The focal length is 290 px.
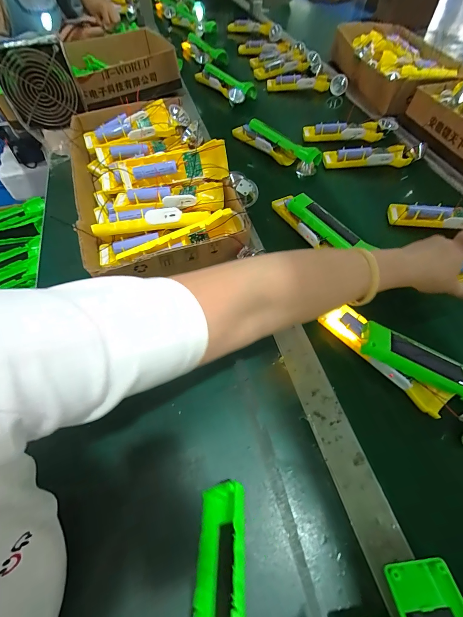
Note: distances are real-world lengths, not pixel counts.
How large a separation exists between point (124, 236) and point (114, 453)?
27.9cm

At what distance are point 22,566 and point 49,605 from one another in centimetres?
4.9

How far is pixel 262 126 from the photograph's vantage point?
1.915 feet

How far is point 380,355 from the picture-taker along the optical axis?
30.6 centimetres

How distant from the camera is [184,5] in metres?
1.164

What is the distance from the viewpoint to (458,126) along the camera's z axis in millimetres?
541

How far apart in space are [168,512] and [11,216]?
70.7 cm

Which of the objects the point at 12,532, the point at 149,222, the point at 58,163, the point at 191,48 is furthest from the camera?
the point at 191,48

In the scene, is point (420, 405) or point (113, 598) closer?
point (113, 598)

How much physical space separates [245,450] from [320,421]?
8.6 cm

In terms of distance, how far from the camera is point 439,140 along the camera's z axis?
58.2 cm

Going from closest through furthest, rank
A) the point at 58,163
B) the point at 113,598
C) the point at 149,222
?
the point at 113,598, the point at 149,222, the point at 58,163

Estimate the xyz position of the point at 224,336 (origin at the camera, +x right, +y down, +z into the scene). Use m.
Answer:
(-0.005, 0.022, 0.225)

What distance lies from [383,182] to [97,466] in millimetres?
685

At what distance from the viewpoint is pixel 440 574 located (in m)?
0.197

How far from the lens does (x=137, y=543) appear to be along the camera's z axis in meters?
0.255

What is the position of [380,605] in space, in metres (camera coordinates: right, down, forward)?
(0.120, 0.239, 0.229)

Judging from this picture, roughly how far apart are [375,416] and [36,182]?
1068mm

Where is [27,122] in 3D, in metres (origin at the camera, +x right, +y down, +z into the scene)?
(-0.389, -0.353, 0.542)

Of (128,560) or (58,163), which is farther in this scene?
(58,163)

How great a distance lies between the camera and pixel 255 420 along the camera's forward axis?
31.1cm

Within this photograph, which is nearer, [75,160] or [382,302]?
[382,302]

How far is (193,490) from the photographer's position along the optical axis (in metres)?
0.279
